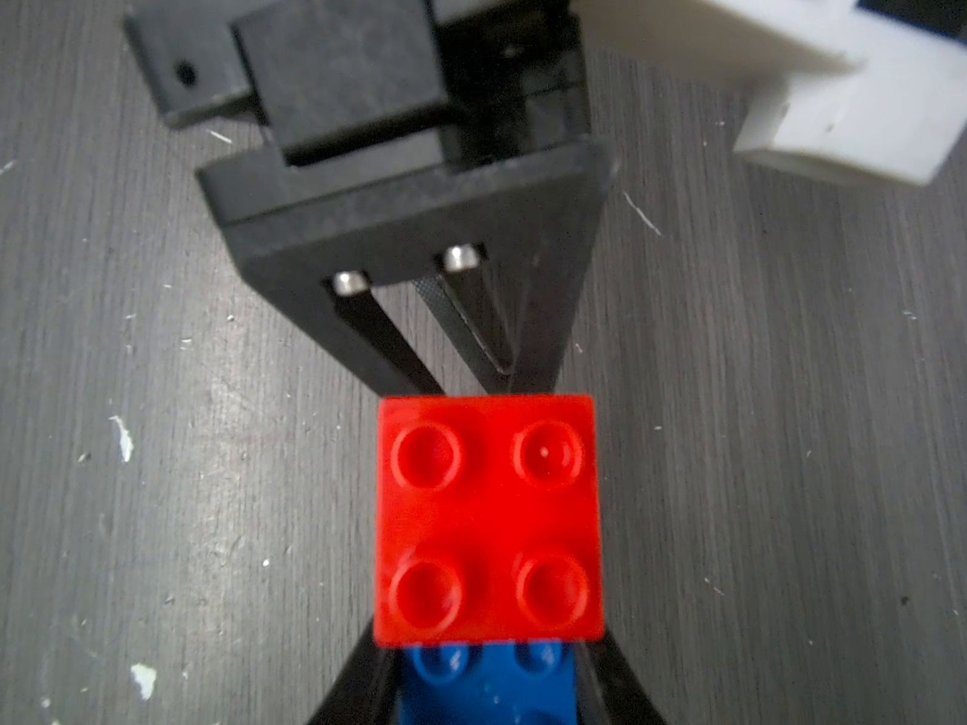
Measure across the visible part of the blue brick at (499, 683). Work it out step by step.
Physical size ≈ 3.0 cm
Opposite edges: (402, 683), (573, 683)
Size in pixels = 573 - 402 = 171 px
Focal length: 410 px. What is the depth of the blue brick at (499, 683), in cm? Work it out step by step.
Distance from the camera = focal length × physical size / size in pixels = 410 × 3.0 / 171 = 7.2 cm
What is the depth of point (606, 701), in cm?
6.1
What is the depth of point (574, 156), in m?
0.064
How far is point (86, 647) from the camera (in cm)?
13.6
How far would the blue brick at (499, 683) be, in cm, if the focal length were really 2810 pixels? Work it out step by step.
Distance from the camera = focal length × physical size / size in pixels = 2810 × 3.0 / 171 = 49.3 cm
